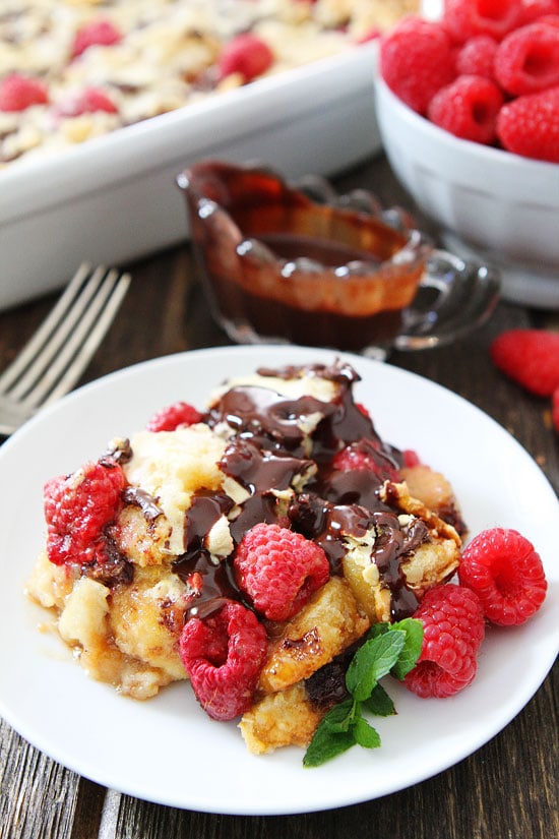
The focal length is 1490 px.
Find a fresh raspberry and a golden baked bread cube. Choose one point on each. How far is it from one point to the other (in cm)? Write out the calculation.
Fresh raspberry: pixel (224, 659), depth ≈ 39.1 cm
Golden baked bread cube: pixel (314, 637), depth ≈ 39.0 cm
Gap across the image ≈ 2.5 cm
Depth gap = 39.1 - 39.0 = 0.1 cm
Total distance = √(gap across the image² + depth gap²) = √(2.5² + 0.1²) = 2.5 cm
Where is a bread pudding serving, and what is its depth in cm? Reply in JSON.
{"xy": [254, 555], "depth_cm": 39.5}
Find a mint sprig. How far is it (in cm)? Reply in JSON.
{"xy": [367, 691], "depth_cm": 38.7}
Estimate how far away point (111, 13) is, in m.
0.696
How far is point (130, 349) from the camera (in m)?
0.582
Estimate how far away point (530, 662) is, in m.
0.398
